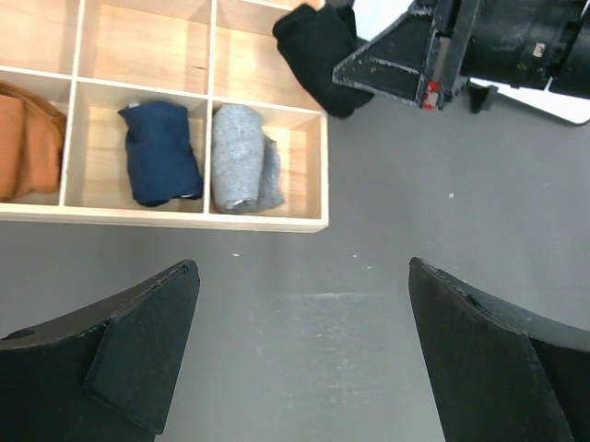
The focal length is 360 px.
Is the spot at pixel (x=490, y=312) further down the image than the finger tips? Yes.
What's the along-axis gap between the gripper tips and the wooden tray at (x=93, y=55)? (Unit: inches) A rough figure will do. 10 inches.
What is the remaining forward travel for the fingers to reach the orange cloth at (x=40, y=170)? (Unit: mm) 139 millimeters.
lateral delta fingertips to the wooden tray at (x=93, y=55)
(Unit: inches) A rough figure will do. Left by 8 inches.
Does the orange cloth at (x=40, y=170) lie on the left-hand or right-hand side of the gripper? Left.
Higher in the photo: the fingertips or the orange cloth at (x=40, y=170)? The orange cloth at (x=40, y=170).
